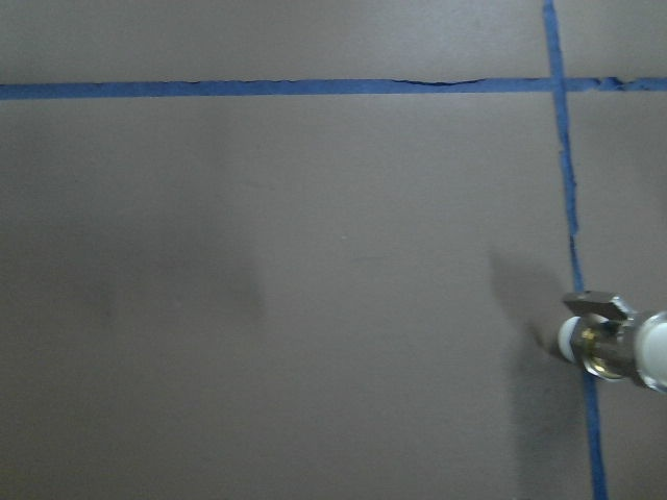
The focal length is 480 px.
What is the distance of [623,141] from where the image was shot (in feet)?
1.084

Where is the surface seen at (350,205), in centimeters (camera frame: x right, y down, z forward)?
(1.1, -3.0, 31.3)

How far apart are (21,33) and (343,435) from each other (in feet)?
1.072

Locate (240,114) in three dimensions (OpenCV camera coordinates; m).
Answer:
(-0.060, -0.089, 0.313)

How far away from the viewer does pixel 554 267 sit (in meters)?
0.320

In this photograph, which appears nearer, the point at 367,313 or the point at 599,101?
the point at 367,313

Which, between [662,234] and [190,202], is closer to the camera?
[190,202]

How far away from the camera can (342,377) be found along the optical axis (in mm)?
304

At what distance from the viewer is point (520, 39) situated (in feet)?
1.084

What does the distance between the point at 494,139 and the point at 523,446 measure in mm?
201

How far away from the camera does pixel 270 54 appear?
317 mm

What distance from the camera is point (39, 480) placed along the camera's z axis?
287 mm

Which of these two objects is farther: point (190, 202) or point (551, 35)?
point (551, 35)

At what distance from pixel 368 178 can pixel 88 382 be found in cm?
21.5

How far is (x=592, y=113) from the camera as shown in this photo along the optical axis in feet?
1.084

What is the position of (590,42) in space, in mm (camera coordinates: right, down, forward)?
(178, -146, 334)

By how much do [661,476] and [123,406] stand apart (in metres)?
0.345

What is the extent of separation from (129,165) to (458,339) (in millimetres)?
236

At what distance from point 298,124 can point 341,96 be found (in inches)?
1.34

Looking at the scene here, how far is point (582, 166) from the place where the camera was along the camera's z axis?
32.7 cm

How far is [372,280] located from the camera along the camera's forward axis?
0.310m
